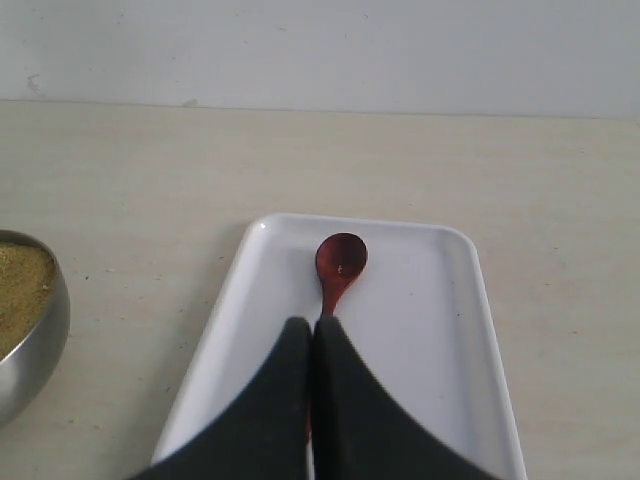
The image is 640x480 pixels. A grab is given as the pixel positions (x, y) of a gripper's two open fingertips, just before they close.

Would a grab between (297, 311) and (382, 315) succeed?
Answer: No

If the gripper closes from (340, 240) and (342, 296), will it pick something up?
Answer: No

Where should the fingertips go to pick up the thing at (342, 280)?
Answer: [[303, 266], [380, 269]]

